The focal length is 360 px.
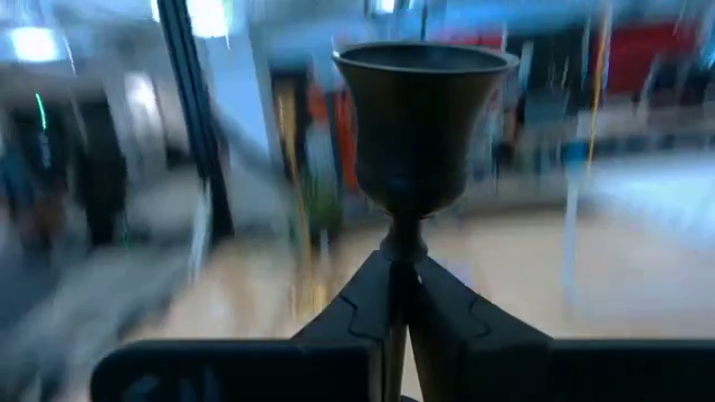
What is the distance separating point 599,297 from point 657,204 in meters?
0.353

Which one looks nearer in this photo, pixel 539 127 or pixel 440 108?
pixel 440 108

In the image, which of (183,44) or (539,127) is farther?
(539,127)

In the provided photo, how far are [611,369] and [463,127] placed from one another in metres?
0.054

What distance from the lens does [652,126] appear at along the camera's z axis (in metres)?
2.098

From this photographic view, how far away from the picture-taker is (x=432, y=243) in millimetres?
588

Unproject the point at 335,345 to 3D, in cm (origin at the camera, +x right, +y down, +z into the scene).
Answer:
(-0.2, 1.4, 3.4)

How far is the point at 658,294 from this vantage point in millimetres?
384

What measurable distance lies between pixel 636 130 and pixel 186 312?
8.298 ft

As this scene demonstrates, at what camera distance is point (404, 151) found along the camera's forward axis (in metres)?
0.079

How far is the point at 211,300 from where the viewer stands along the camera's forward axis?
1.613ft

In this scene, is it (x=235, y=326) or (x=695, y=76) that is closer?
(x=235, y=326)

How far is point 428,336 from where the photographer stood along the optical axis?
0.246 feet

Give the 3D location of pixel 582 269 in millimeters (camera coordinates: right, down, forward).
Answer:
(283, 84, 454)

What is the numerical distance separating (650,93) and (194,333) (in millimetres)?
3666

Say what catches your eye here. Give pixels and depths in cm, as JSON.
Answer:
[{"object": "black holder", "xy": [419, 123], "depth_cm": 7.5}]

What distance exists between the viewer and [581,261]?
1.551 ft

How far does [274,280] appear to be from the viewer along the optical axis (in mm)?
528
